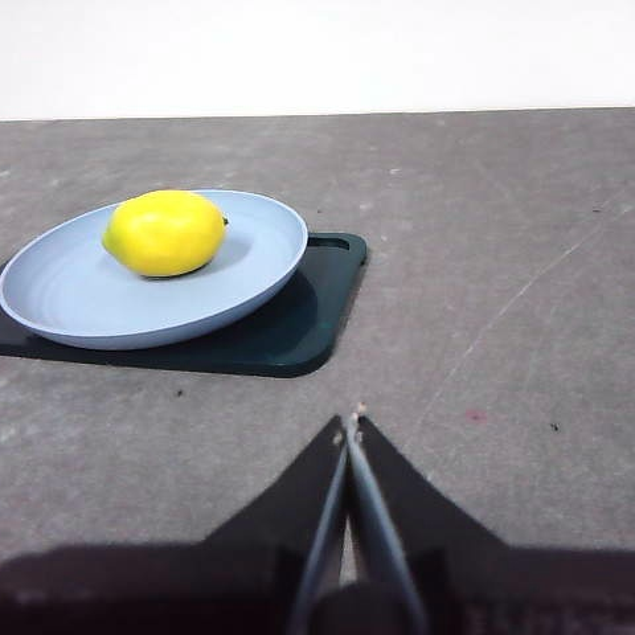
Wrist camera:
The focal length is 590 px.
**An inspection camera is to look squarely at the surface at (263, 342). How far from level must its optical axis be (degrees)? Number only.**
88

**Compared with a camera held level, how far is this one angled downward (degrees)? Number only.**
34

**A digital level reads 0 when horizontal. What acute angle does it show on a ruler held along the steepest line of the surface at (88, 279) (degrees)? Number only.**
5

